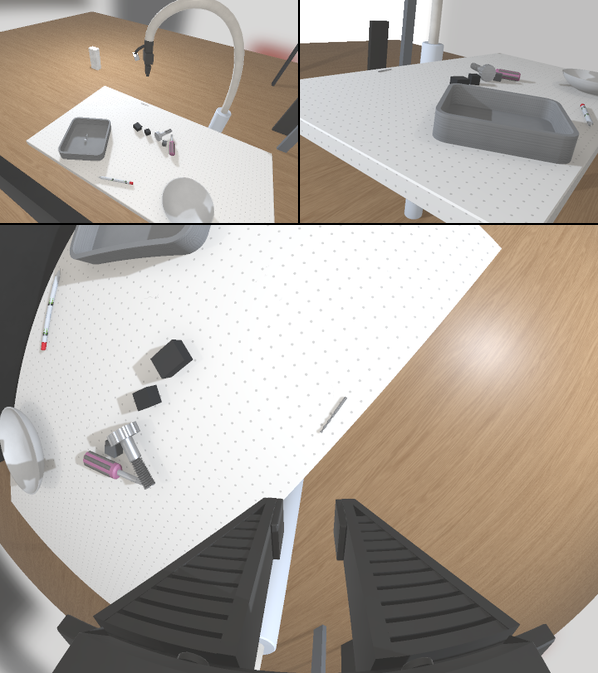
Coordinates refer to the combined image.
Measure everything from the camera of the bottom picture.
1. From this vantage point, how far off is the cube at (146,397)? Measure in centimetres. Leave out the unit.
29.5
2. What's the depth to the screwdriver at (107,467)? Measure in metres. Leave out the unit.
0.335
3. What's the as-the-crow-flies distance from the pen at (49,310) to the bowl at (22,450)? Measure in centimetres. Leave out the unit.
32.3
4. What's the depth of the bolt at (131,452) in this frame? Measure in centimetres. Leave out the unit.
31.5
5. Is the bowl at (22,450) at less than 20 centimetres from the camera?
no
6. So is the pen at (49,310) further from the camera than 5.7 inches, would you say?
yes
